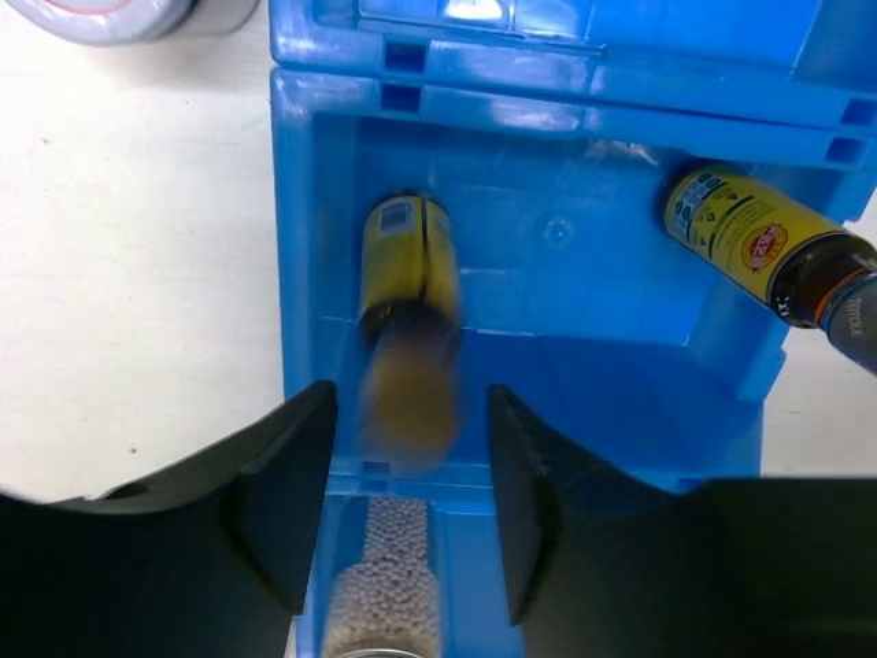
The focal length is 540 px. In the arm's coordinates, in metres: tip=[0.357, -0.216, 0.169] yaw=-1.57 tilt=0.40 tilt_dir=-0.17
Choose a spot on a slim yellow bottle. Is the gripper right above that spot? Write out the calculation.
Slim yellow bottle: at (407, 267)
Spot straight below the gripper: (405, 323)
Error right in the image ≈ 0.001 m
Error up in the image ≈ 0.011 m
Image right, in the arm's axes = (cos(yaw), sin(yaw)) = (cos(-1.57), sin(-1.57)) = (0.001, -1.000)
Image up, in the arm's axes = (-sin(yaw), cos(yaw)) = (1.000, 0.001)
Move = error right × image right + error up × image up = 0.001 × (0.001, -1.000) + 0.011 × (1.000, 0.001) = (0.011, -0.001) m
Goal = tip + move = (0.357, -0.216) + (0.011, -0.001) = (0.368, -0.217) m
Distance to move = √(0.011² + (-0.001)²) = 0.011 m
Lined up (within 0.02 m)? 0.011 < 0.02, so yes
